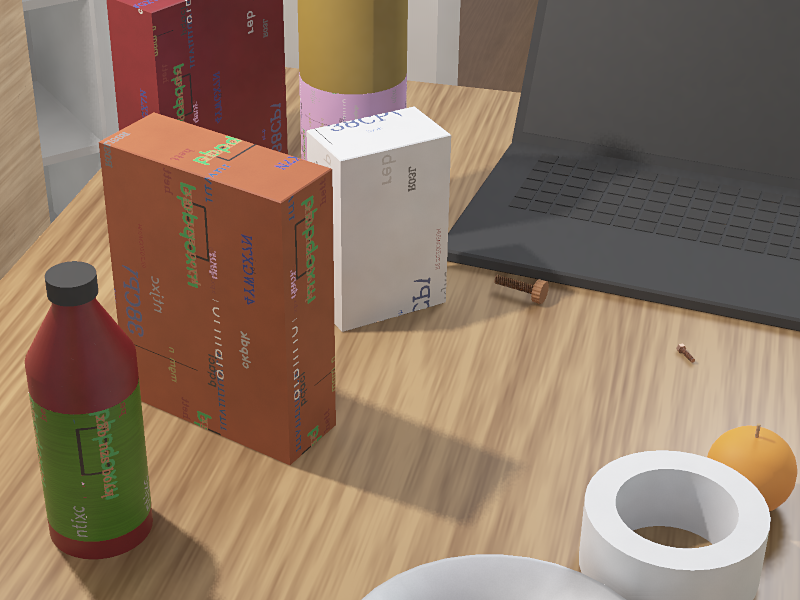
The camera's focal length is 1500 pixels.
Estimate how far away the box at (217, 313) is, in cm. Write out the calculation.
Physical size ≈ 21.6 cm
Edges: (215, 132), (219, 434)
Size in the image = √((219 - 215)² + (434 - 132)²) = 302 px
Distance from the camera = focal length · physical size / size in the image = 1500 · 21.6 / 302 = 107.3 cm
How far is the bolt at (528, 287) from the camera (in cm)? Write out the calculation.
Physical size ≈ 4.5 cm
Edges: (496, 277), (546, 293)
Size in the image = √((546 - 496)² + (293 - 277)²) = 52 px
Distance from the camera = focal length · physical size / size in the image = 1500 · 4.5 / 52 = 129.8 cm
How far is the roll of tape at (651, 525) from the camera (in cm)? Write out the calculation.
Physical size ≈ 11.4 cm
Edges: (582, 525), (769, 525)
Size in the image = 769 - 582 = 187 px
Distance from the camera = focal length · physical size / size in the image = 1500 · 11.4 / 187 = 91.4 cm
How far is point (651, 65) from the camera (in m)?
1.402
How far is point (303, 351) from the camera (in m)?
1.004
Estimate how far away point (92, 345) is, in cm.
88.4
